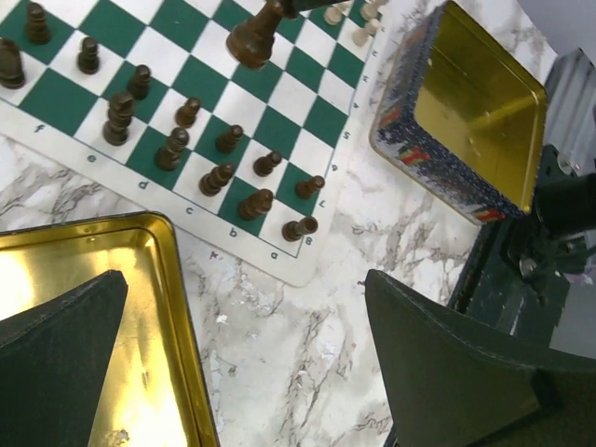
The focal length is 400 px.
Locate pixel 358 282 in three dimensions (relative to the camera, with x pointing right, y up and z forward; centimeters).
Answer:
(5.1, -5.2, 35.7)

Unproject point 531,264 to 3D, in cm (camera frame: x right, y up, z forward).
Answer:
(26.1, -4.6, 47.5)

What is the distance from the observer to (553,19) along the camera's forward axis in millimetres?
640

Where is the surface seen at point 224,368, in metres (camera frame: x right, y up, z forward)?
(-0.052, -0.103, 0.281)

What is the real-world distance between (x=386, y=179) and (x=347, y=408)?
21.0 cm

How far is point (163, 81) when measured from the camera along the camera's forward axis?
300mm

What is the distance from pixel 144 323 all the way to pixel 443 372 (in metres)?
0.22

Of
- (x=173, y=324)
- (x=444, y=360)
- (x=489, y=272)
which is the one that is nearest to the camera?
(x=444, y=360)

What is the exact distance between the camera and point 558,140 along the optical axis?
0.58m

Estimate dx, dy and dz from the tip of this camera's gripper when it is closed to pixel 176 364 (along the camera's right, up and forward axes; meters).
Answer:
(-0.061, -0.074, 0.114)

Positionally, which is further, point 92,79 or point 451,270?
point 451,270

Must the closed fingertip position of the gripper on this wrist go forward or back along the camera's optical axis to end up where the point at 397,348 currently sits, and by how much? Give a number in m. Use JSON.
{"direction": "back", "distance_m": 0.031}

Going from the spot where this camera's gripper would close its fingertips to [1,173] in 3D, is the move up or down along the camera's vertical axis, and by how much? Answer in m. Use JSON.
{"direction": "up", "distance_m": 0.052}

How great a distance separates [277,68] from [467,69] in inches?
9.95

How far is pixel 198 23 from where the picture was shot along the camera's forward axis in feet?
1.07

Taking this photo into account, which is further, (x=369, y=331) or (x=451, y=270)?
(x=451, y=270)

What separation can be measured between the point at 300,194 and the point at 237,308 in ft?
0.35

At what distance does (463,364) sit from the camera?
81 millimetres

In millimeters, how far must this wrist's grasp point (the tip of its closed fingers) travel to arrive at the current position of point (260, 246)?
166

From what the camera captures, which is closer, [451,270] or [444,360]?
[444,360]

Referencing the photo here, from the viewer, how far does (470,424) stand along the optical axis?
0.08 meters

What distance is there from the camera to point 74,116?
261 mm

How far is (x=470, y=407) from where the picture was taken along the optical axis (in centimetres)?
7.8

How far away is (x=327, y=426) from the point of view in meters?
0.31

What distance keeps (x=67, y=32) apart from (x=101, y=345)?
250 mm

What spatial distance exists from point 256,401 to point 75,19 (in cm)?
30.4

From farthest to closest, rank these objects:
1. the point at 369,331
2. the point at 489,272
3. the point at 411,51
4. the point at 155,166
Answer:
the point at 489,272
the point at 411,51
the point at 369,331
the point at 155,166
